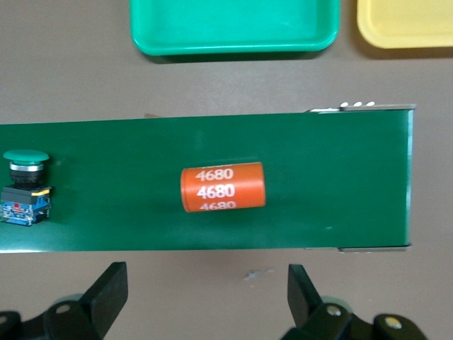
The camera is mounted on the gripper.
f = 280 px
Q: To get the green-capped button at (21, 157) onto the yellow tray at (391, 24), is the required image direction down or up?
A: Up.
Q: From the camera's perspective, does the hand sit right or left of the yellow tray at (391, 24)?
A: Left.
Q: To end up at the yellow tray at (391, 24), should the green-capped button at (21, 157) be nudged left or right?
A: Right.
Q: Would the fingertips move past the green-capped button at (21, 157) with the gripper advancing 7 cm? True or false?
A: False.
